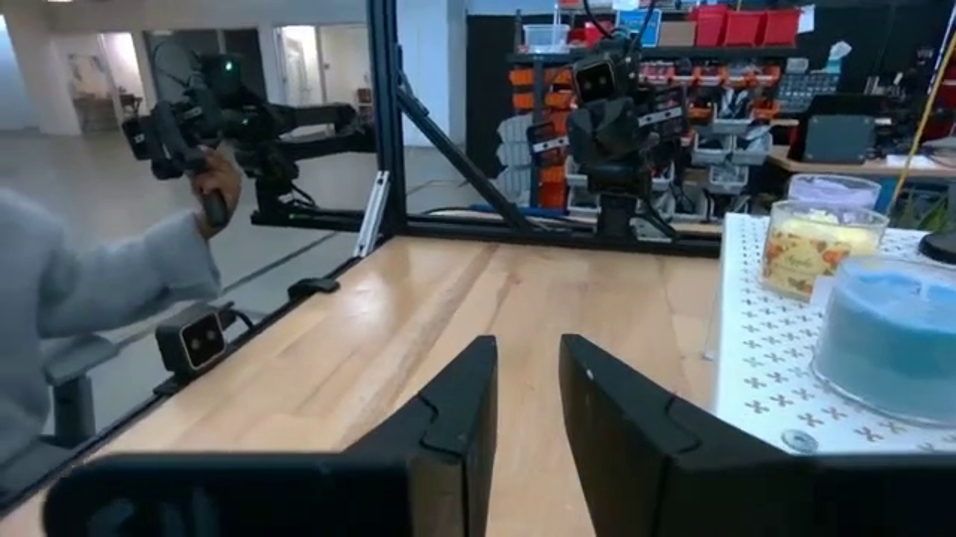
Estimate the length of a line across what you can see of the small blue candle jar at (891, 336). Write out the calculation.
Physical size ≈ 5.5 cm
Opposite edges: (880, 411), (903, 262)
Size in pixels = √((903 - 880)² + (411 - 262)²) = 151 px
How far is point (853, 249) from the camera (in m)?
0.227
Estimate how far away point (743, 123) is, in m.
2.057
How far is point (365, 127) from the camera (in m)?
0.804
